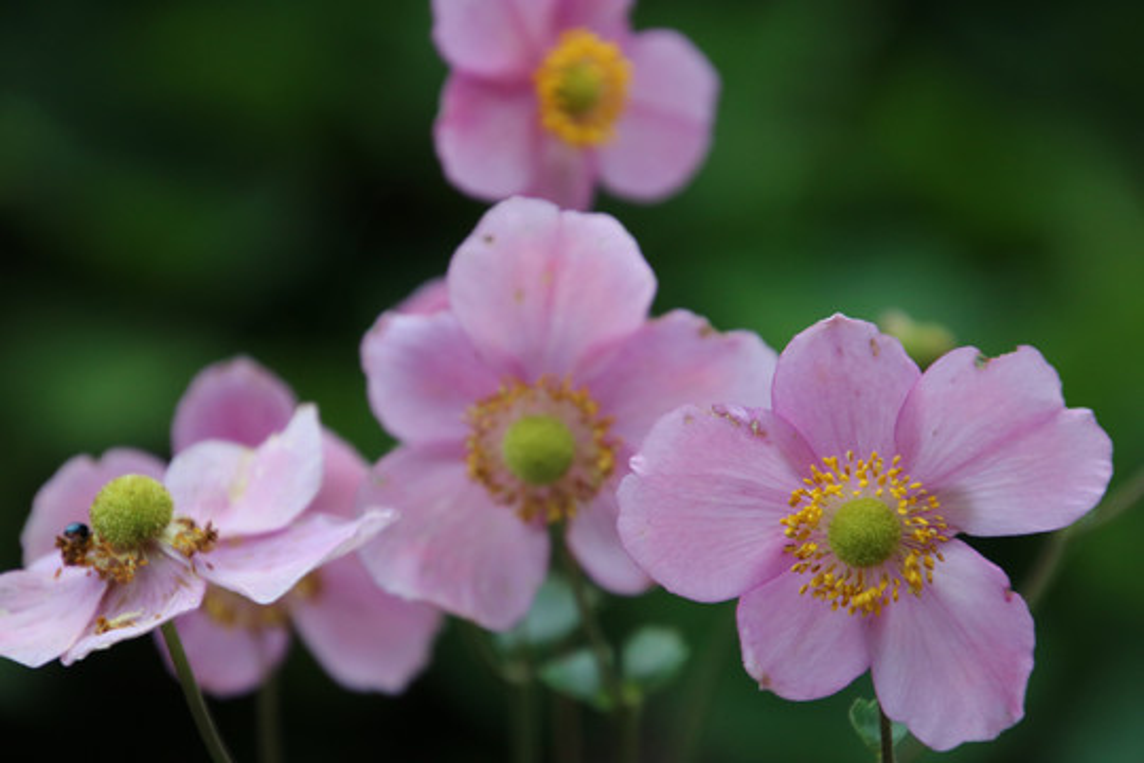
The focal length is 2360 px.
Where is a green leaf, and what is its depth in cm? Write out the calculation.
Location: (543, 617)
Endpoints: (503, 651), (570, 592)
Apparent span = sqrt((570 - 503)^2 + (651 - 592)^2) = 89 px
Real span: about 1.3 cm
Distance = focal length * real span / apparent span = 2360 * 1.3 / 89 = 34.5 cm
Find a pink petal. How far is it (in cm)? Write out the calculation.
Location: (1003, 444)
Endpoints: (909, 395), (1098, 497)
Apparent span = sqrt((1098 - 909)^2 + (497 - 395)^2) = 215 px
Real span: about 2.4 cm
Distance = focal length * real span / apparent span = 2360 * 2.4 / 215 = 26.3 cm
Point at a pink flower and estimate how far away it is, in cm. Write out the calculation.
Location: (869, 520)
Endpoints: (623, 511), (1085, 511)
Apparent span = 1085 - 623 = 462 px
Real span: about 5.3 cm
Distance = focal length * real span / apparent span = 2360 * 5.3 / 462 = 27.1 cm
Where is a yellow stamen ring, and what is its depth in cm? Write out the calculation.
Location: (863, 533)
Endpoints: (799, 488), (931, 583)
Apparent span = sqrt((931 - 799)^2 + (583 - 488)^2) = 163 px
Real span: about 1.9 cm
Distance = focal length * real span / apparent span = 2360 * 1.9 / 163 = 27.5 cm
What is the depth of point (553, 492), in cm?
31.8
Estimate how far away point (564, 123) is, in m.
0.398
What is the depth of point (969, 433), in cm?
27.0
